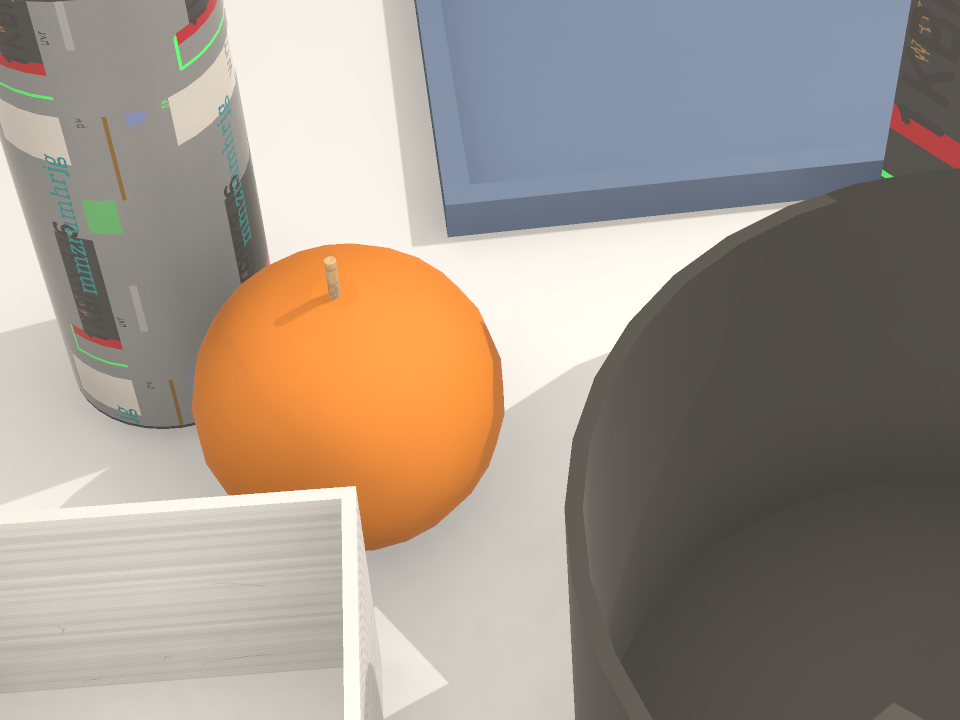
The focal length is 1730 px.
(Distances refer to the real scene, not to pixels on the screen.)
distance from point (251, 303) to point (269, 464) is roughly 3.6 centimeters
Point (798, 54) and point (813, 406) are 17.2 centimeters apart.
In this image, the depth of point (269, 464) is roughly 36.0 centimeters.
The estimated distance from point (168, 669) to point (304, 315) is 8.2 centimeters.
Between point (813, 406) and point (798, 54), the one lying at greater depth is point (798, 54).
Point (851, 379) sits 37.2 centimeters from the camera.
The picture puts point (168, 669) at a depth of 37.0 centimeters.
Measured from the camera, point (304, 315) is 36.2 centimeters away.
